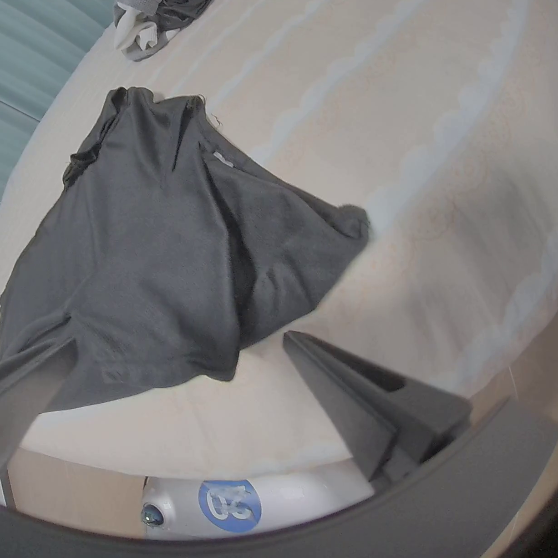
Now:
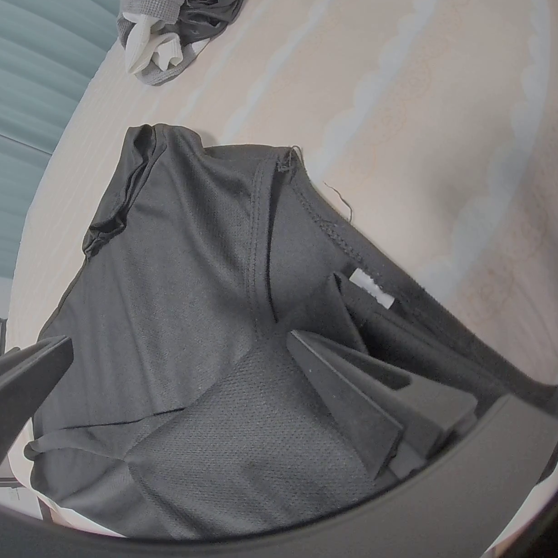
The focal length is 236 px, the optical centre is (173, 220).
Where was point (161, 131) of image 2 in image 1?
[130, 91]
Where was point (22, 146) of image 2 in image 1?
[12, 111]
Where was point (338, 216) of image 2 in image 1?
[212, 128]
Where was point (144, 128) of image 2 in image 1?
[120, 90]
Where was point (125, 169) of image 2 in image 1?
[103, 117]
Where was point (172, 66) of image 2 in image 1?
[149, 47]
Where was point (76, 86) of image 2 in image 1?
[71, 58]
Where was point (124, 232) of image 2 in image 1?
[95, 162]
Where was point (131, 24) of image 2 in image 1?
[122, 11]
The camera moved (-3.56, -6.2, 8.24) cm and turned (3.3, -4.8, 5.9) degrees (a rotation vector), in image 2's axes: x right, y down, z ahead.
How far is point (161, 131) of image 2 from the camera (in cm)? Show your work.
Same point in image 1: (130, 91)
Lens distortion: too large to triangulate
Depth by eye ≈ 22.0 cm
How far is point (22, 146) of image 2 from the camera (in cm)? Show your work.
Same point in image 1: (12, 111)
Lens distortion: too large to triangulate
Depth by eye ≈ 141.3 cm
